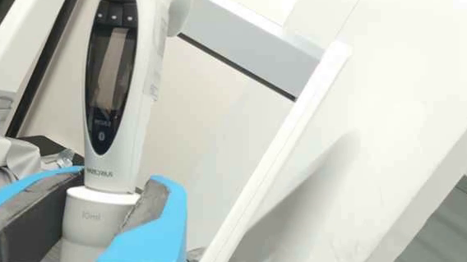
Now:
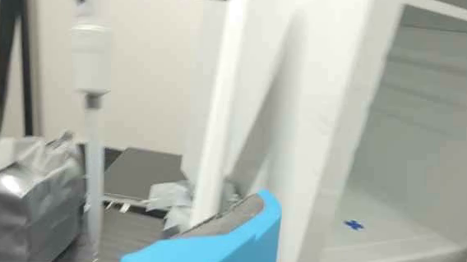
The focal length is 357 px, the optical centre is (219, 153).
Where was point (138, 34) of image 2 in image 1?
[165, 68]
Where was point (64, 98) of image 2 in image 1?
[68, 99]
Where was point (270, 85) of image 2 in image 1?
[294, 188]
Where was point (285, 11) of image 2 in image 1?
[336, 126]
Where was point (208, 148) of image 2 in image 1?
[220, 239]
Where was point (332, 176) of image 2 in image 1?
out of view
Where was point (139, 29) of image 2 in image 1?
[168, 64]
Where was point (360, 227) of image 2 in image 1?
out of view
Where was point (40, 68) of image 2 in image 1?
[57, 62]
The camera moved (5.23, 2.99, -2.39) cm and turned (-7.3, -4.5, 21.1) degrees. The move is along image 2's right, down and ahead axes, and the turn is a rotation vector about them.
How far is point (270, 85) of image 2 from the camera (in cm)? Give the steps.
In image 1: (294, 188)
Lens distortion: small
Corrected for the turn = (294, 188) rotated by (7.3, 4.5, -21.1) degrees = (323, 109)
Parallax in x = 323 - 270 = 53 px
Pixels from centre = 323 - 219 = 104 px
Depth = (focal length * move right - pixels from centre * move ahead) / parallax = (357 * 5.23 - 104 * (-2.39)) / 53 = (1867.11 - (-248.56)) / 53 = 2115.67 / 53 = 39.9 cm
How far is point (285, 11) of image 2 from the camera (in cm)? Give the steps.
In image 1: (336, 126)
Lens distortion: small
Corrected for the turn = (336, 126) rotated by (7.3, 4.5, -21.1) degrees = (344, 31)
Parallax in x = 344 - 285 = 59 px
Pixels from centre = 344 - 219 = 125 px
Depth = (focal length * move right - pixels from centre * move ahead) / parallax = (357 * 5.23 - 125 * (-2.39)) / 59 = (1867.11 - (-298.75)) / 59 = 2165.86 / 59 = 36.7 cm
